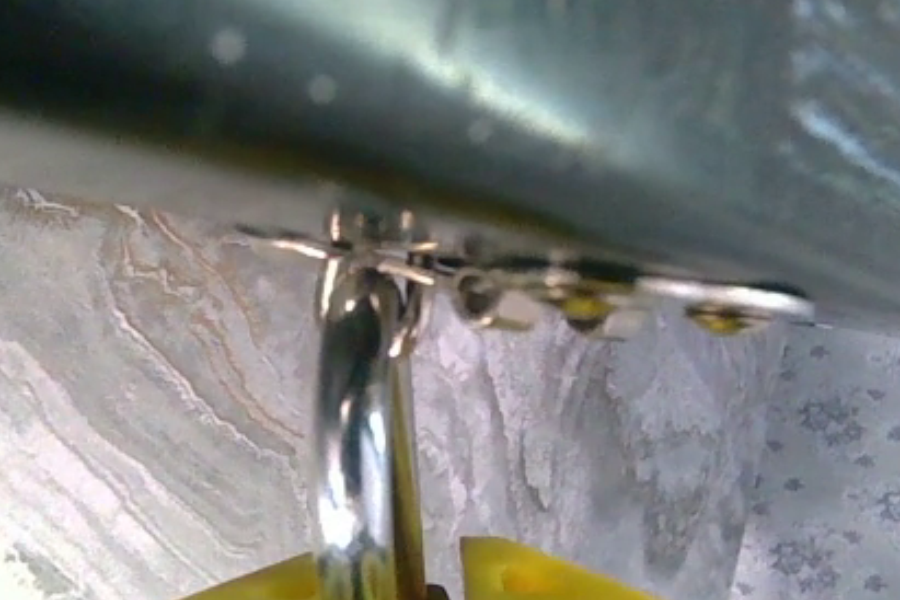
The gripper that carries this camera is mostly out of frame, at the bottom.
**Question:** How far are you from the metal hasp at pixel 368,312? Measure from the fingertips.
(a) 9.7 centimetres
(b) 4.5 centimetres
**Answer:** (b)

